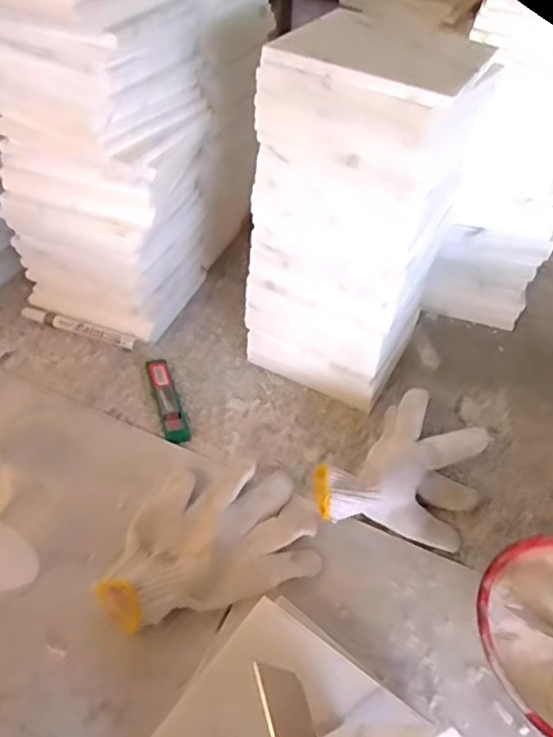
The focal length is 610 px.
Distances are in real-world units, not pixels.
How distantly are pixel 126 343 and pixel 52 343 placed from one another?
3.40 inches

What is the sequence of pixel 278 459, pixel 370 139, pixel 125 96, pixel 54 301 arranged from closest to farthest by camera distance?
1. pixel 370 139
2. pixel 125 96
3. pixel 278 459
4. pixel 54 301

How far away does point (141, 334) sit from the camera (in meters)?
0.696

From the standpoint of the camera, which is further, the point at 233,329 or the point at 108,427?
the point at 233,329

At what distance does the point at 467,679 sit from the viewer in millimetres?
466

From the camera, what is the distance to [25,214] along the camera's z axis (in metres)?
0.622

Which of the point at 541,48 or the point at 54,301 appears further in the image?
the point at 54,301

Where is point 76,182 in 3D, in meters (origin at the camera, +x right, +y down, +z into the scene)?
(-0.193, -0.179, 0.592)

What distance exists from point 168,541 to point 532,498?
360 mm

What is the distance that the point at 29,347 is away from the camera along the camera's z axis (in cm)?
69.5

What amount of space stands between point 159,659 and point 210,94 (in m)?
0.556

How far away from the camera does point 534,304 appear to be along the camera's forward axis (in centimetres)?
84.1

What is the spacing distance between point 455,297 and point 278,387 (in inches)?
10.64

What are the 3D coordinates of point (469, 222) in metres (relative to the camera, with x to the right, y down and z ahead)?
(0.226, -0.171, 0.719)

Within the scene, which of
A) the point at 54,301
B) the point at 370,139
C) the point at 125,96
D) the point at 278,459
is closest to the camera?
the point at 370,139

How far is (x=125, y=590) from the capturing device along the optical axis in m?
0.465

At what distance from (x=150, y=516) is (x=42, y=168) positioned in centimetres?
34.6

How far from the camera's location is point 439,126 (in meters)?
0.454

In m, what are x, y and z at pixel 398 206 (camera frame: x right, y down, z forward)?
(0.099, -0.130, 0.495)

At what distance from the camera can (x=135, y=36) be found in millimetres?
536

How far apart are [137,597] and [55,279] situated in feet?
1.248

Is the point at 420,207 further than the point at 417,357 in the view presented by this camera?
No

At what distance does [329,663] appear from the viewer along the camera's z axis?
40.9cm
